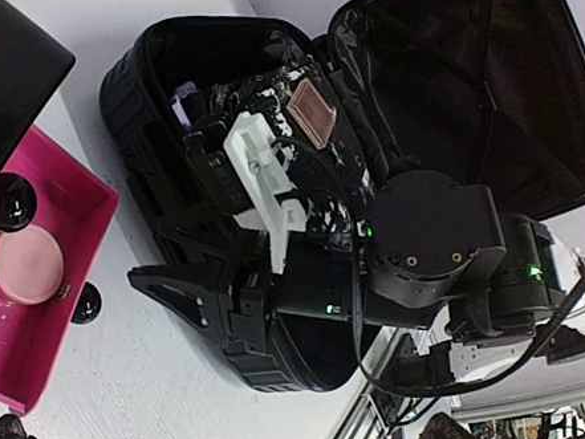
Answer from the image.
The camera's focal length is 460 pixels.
From the lens, point (x=303, y=200) is about 0.259 m away.
The Euclidean distance from point (x=143, y=434) to point (x=464, y=406) measures 0.810 m.
The segment joining point (x=334, y=141) and point (x=407, y=127) has a length of 0.190 m.
The depth of point (x=143, y=434) is 0.365 m.
As for point (x=431, y=369) and point (x=464, y=406), the farther away is point (x=464, y=406).
The offset in depth of point (x=572, y=377) relative to point (x=334, y=141) is 0.190 m.
Point (x=572, y=377) and point (x=303, y=200) are 0.843 m apart.
From the look of it, point (x=407, y=127) is 0.715 m from the camera.
